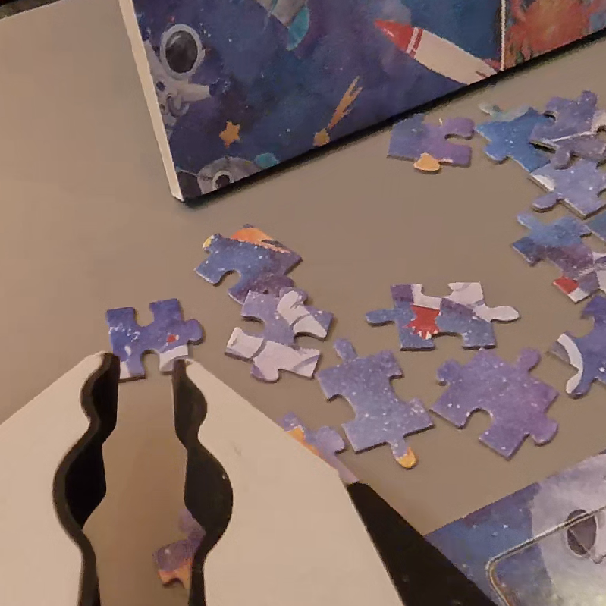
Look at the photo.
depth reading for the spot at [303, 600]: 72 mm
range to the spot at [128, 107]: 291 mm
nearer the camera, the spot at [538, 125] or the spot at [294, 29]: The spot at [294, 29]
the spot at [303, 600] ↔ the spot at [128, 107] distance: 265 mm
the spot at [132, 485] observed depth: 180 mm
